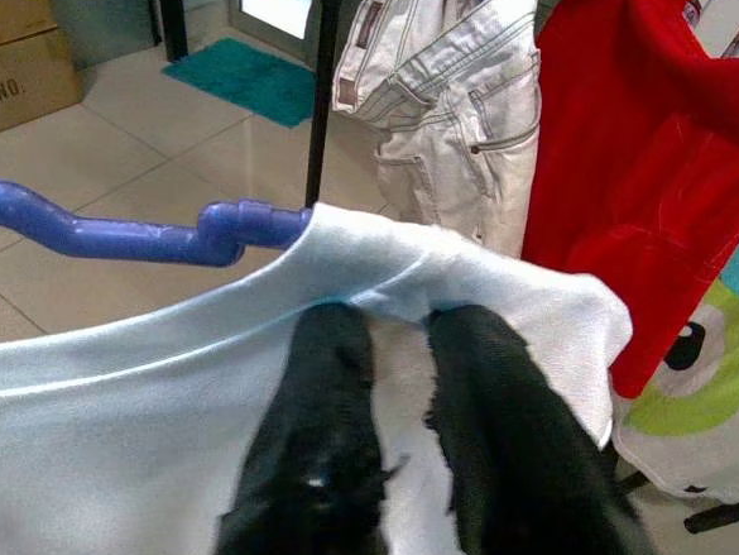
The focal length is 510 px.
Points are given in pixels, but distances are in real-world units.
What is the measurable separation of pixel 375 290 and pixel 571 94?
21.53 inches

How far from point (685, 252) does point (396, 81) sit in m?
0.305

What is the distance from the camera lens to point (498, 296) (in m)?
0.097

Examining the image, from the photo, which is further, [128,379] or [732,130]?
[732,130]

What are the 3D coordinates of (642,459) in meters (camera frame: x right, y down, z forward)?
(0.420, 0.280, 0.787)

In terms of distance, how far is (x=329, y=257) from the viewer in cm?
8.1

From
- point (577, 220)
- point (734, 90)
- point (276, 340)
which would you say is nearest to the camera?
point (276, 340)

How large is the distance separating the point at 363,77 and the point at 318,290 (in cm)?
63.0

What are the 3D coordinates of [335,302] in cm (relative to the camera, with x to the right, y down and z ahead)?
(-0.6, 0.4, 8.4)

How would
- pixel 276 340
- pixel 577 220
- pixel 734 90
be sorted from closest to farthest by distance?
pixel 276 340, pixel 734 90, pixel 577 220

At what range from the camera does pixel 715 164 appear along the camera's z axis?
42.1 centimetres

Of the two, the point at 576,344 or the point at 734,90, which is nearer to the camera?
the point at 576,344

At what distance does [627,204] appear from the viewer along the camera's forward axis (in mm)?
493

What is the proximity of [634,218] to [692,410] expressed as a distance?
353 millimetres

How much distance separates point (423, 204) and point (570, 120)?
180 millimetres

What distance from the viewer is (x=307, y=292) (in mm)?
84

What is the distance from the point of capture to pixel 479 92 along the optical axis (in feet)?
1.486

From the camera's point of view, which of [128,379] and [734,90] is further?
[734,90]

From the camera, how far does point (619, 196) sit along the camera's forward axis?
0.500 m

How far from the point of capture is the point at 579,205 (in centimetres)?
54.6

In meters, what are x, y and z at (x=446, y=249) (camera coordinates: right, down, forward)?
(0.013, -0.005, 0.084)

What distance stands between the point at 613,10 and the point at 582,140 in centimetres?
12.1

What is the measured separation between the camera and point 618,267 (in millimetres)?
506
